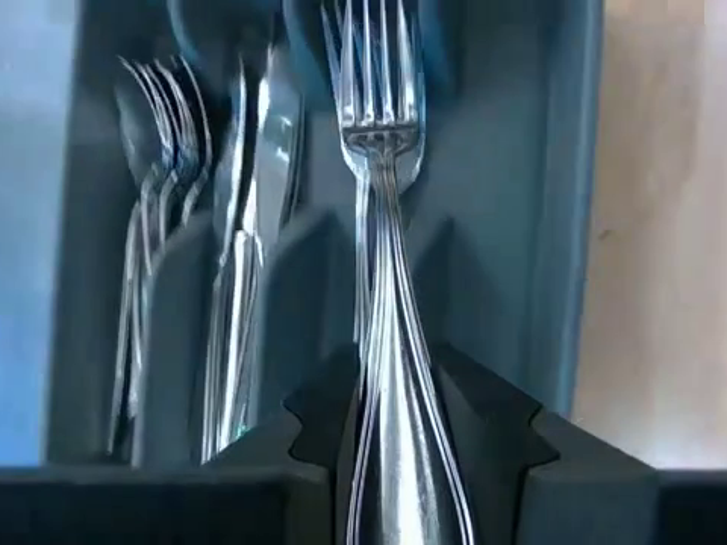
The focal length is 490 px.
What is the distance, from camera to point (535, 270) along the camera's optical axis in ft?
0.68

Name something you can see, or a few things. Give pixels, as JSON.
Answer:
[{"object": "silver fork", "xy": [380, 227]}]

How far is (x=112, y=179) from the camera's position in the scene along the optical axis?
0.25 metres

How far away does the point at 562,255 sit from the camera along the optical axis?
17.2 centimetres

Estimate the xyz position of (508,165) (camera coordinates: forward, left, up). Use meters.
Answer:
(0.212, -0.062, 0.046)

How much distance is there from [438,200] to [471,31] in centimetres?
7.6

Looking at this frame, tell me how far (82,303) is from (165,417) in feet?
0.24

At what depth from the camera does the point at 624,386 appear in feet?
0.64

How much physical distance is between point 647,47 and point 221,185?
0.20 m

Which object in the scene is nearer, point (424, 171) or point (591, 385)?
point (591, 385)

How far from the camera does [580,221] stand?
161 millimetres

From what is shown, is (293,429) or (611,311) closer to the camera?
(293,429)

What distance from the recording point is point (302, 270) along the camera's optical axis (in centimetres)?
21.9

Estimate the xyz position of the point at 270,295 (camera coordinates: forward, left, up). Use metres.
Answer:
(0.203, 0.039, -0.010)

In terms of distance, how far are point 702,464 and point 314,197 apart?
196 millimetres

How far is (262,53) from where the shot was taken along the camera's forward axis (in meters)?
0.24

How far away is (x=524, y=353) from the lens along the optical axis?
8.16 inches

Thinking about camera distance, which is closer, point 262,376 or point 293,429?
point 293,429
